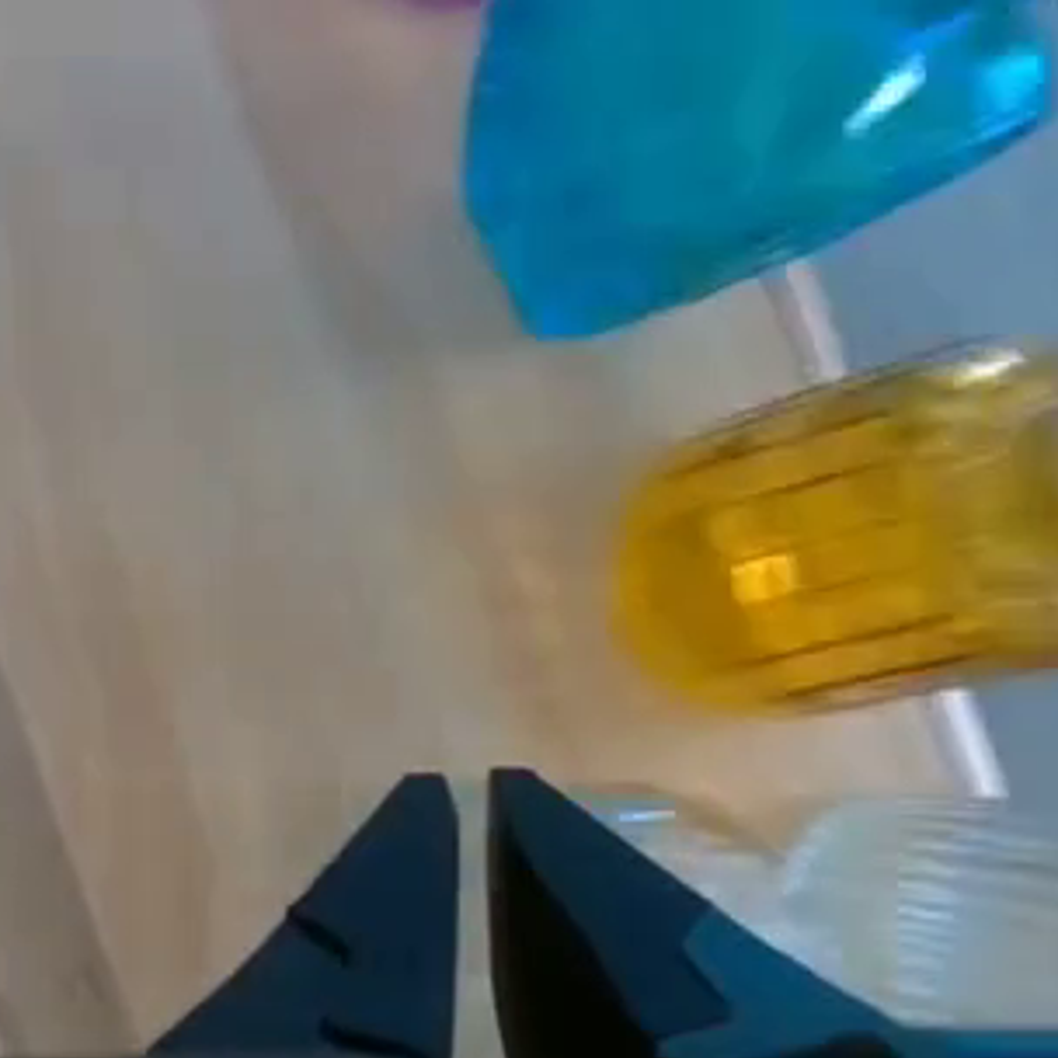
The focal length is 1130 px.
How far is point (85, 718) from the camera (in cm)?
22.4
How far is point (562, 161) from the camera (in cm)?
18.8
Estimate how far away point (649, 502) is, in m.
0.24
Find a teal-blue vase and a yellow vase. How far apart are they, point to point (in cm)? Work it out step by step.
Teal-blue vase: pixel (701, 133), depth ≈ 16.8 cm
Yellow vase: pixel (924, 527), depth ≈ 17.5 cm
Gap across the image ≈ 6.9 cm
Depth gap = 17.5 - 16.8 = 0.7 cm
Straight-line distance = √(gap across the image² + depth gap²) = √(6.9² + 0.7²) = 6.9 cm
